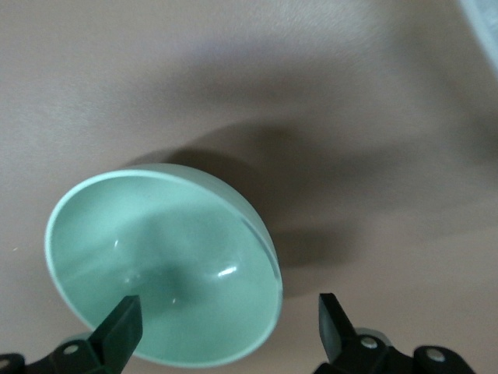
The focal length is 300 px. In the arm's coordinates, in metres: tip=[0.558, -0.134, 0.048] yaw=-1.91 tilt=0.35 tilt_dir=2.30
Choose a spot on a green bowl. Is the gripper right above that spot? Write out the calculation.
Green bowl: at (163, 257)
Going straight down, the gripper lands at: (244, 253)
Error right in the image: about -0.062 m
Error up in the image: about -0.014 m
Image right, in the arm's axes = (cos(yaw), sin(yaw)) = (cos(-1.91), sin(-1.91)) = (-0.333, -0.943)
Image up, in the arm's axes = (-sin(yaw), cos(yaw)) = (0.943, -0.333)
Move = error right * image right + error up * image up = -0.062 * (-0.333, -0.943) + (-0.014) * (0.943, -0.333) = (0.007, 0.063) m
Target = tip + move = (0.558, -0.134) + (0.007, 0.063) = (0.565, -0.071) m
Distance to move = sqrt(0.007^2 + 0.063^2) = 0.063 m
Lined up (within 0.02 m)? 0.063 >= 0.02, so no
